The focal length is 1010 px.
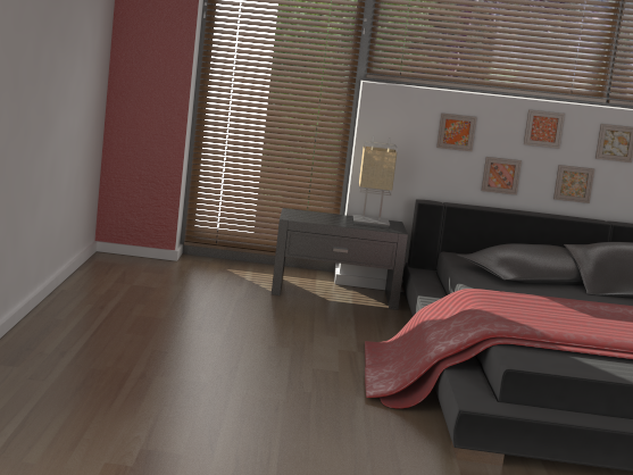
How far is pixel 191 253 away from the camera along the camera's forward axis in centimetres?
632

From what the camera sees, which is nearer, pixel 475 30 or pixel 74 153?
pixel 74 153

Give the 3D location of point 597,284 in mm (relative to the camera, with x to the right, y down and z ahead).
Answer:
(1385, 230, 5152)

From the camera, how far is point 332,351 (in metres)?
4.70

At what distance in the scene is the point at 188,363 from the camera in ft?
14.1

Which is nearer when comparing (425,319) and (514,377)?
(514,377)

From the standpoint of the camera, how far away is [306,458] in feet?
11.4

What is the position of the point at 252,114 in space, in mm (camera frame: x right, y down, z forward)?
(-389, -755, 6132)

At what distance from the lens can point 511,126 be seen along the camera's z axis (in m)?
5.84

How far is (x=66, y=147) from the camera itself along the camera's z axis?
510cm

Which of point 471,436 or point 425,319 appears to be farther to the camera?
point 425,319

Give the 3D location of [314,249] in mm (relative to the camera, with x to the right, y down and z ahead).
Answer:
(-15, 64, 5543)

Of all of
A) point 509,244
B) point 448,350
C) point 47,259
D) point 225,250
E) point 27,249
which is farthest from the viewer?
point 225,250

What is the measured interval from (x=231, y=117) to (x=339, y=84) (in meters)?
0.69

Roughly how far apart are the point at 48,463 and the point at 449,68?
373cm

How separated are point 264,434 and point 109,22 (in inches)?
120

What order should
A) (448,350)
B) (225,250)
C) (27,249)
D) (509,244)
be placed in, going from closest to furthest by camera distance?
1. (448,350)
2. (27,249)
3. (509,244)
4. (225,250)

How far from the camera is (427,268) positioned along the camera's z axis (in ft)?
19.1

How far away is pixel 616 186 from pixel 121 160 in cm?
289

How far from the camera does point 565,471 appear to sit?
3682mm

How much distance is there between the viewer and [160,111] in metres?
5.94

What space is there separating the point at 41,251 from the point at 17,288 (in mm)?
375

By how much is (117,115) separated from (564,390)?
130 inches
